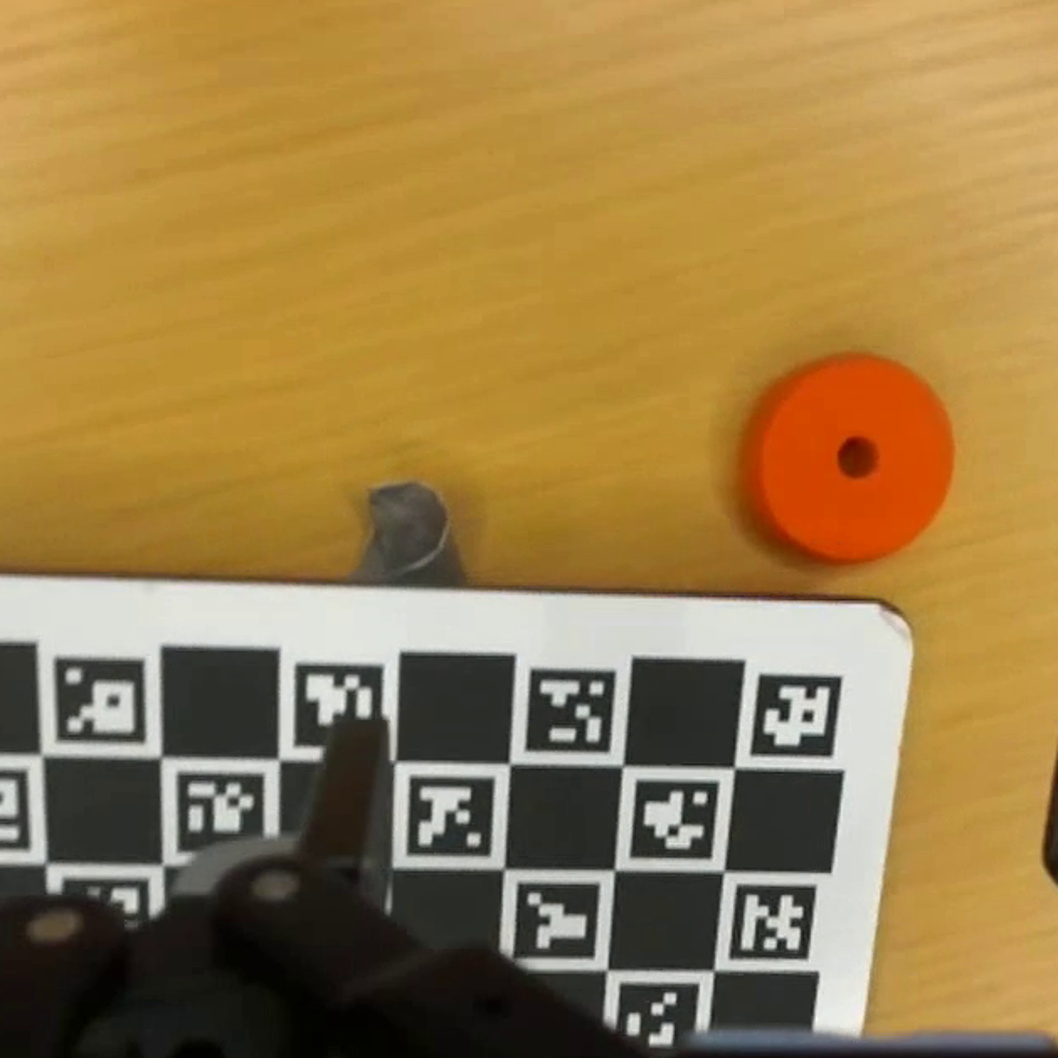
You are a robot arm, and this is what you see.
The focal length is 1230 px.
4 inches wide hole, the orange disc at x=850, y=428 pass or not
yep
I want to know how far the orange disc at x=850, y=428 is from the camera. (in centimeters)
21.9
